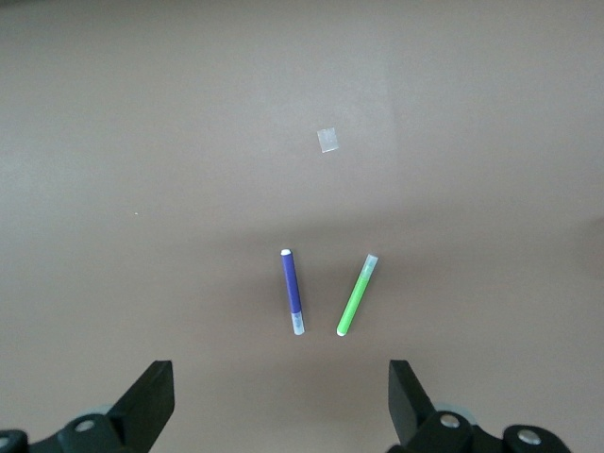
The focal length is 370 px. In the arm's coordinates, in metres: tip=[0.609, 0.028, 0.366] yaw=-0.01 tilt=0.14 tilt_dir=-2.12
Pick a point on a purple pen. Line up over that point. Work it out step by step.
Purple pen: pixel (286, 254)
Where the gripper would land: (316, 219)
Gap right in the image ≈ -0.046 m
Gap up in the image ≈ -0.049 m
Image right, in the arm's axes = (cos(yaw), sin(yaw)) = (cos(-0.01), sin(-0.01)) = (1.000, -0.010)
Image up, in the arm's axes = (-sin(yaw), cos(yaw)) = (0.010, 1.000)
Move = gap right * image right + gap up * image up = -0.046 * (1.000, -0.010) + (-0.049) * (0.010, 1.000) = (-0.046, -0.049) m
Goal = tip + move = (0.609, 0.028) + (-0.046, -0.049) = (0.563, -0.021) m
Length of the move = sqrt((-0.046)^2 + (-0.049)^2) = 0.067 m
Already lined up (within 0.02 m)? 0.067 >= 0.02, so no
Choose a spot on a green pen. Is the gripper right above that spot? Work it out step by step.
Green pen: pixel (370, 263)
Where the gripper would land: (316, 219)
Gap right in the image ≈ 0.078 m
Gap up in the image ≈ -0.064 m
Image right, in the arm's axes = (cos(yaw), sin(yaw)) = (cos(-0.01), sin(-0.01)) = (1.000, -0.010)
Image up, in the arm's axes = (-sin(yaw), cos(yaw)) = (0.010, 1.000)
Move = gap right * image right + gap up * image up = 0.078 * (1.000, -0.010) + (-0.064) * (0.010, 1.000) = (0.077, -0.065) m
Goal = tip + move = (0.609, 0.028) + (0.077, -0.065) = (0.686, -0.037) m
Length of the move = sqrt(0.077^2 + (-0.065)^2) = 0.101 m
Lined up (within 0.02 m)? 0.101 >= 0.02, so no
